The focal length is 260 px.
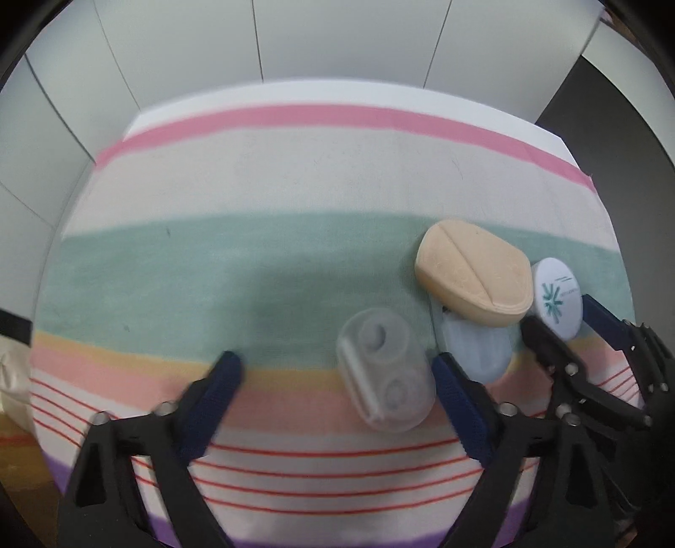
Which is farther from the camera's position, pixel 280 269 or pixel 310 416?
pixel 280 269

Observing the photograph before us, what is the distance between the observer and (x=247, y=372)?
11.1 centimetres

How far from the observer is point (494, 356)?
0.341 ft

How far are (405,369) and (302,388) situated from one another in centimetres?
4.7

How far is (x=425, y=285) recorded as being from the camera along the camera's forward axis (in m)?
0.12

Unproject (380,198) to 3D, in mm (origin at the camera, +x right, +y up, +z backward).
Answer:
(26, 51, -144)

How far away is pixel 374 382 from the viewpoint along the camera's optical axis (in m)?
0.10

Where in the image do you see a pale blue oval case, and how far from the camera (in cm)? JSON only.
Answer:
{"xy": [481, 346], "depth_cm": 10.5}

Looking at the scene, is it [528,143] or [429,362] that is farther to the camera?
[528,143]

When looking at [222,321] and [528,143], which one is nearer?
[222,321]

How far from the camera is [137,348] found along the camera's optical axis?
0.11 metres

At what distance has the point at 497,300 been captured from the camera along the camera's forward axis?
0.10 meters

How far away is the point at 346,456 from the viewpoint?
0.10 metres

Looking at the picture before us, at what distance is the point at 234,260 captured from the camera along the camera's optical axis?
0.13 metres

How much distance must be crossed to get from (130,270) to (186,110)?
16.2cm

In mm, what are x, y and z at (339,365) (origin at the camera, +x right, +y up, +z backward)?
(2, -37, -115)

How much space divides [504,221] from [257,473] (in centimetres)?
20.9

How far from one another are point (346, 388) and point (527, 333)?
0.342ft
